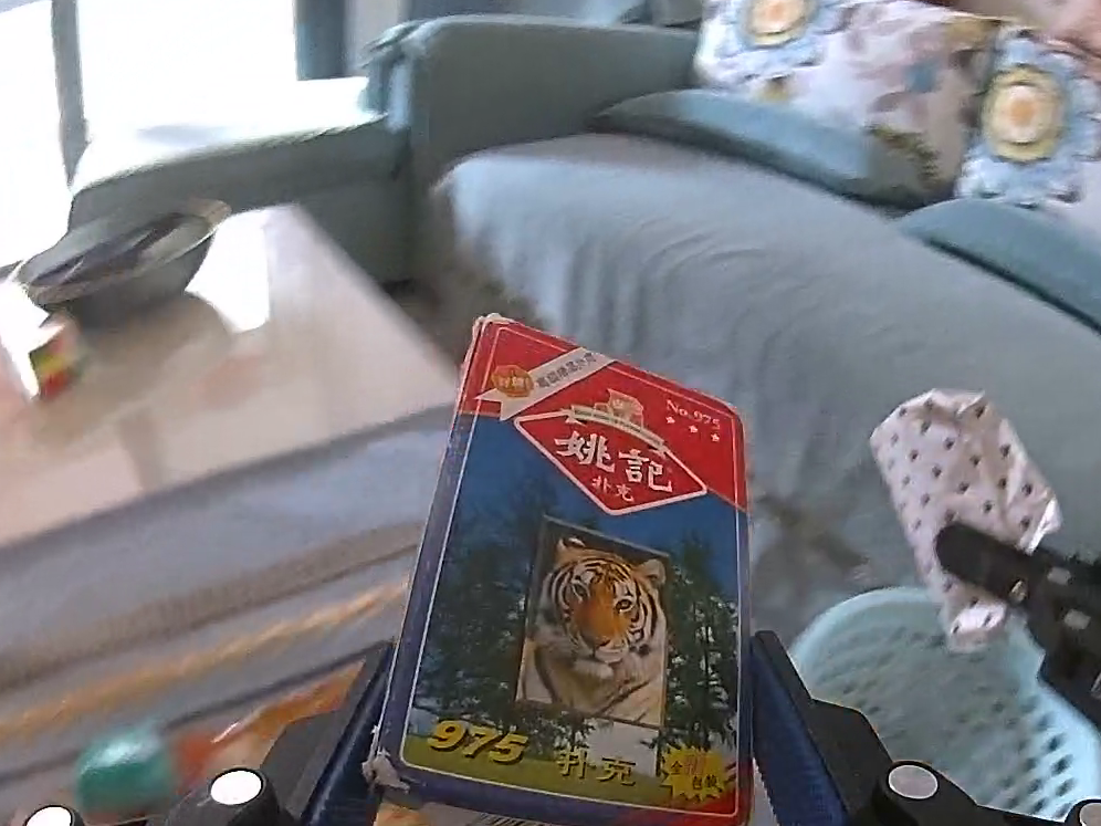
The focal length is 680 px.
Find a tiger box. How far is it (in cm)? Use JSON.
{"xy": [568, 667], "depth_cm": 9.8}
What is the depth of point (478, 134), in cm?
117.7
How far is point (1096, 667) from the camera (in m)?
0.115
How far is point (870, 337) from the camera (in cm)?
63.0
